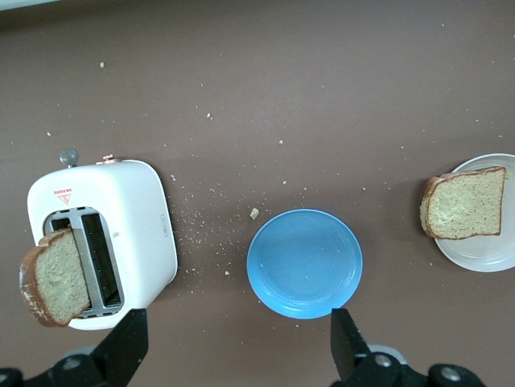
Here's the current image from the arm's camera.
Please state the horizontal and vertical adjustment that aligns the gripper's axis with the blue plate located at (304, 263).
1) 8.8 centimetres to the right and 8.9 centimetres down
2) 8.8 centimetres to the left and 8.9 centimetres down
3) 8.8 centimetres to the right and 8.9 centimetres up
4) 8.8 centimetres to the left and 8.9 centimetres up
1)
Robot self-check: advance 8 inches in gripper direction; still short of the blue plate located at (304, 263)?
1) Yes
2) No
1)
